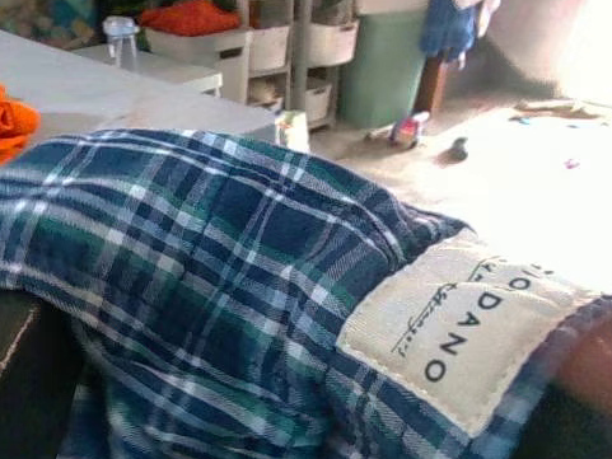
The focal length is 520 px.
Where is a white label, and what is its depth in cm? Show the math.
Position in the image: (451, 327)
Edges: (406, 266), (521, 366)
Size in pixels = √((521 − 406)² + (366 − 266)²) = 152 px
Actual size ≈ 2.2 cm
Distance from the camera = focal length × actual size / size in pixels = 520 × 2.2 / 152 = 7.5 cm
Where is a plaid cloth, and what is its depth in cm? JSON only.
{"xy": [211, 260], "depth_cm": 8.4}
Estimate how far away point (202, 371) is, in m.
0.087
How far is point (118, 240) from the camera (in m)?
0.080
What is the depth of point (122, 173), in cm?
9.4
